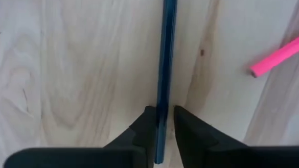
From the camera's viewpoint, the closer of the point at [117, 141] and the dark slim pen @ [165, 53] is the point at [117, 141].
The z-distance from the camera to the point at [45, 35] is 0.087m.
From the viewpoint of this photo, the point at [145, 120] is 0.082m away.
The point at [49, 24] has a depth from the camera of 0.085m.
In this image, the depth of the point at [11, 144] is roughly 0.109m.
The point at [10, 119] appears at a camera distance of 0.103m.
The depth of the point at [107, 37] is 0.086m.
